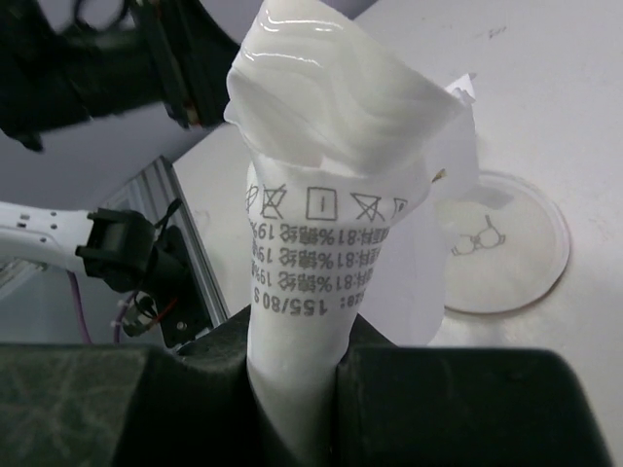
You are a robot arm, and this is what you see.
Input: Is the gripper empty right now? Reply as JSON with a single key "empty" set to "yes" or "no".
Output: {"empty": "no"}
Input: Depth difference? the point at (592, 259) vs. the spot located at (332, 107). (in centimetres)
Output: 28.8
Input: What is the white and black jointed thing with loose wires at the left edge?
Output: It looks like part of a robot arm.
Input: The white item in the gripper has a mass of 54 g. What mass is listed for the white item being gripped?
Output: 54 g
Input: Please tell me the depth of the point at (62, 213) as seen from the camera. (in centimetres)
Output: 44.0
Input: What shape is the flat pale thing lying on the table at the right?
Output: round, like a disc
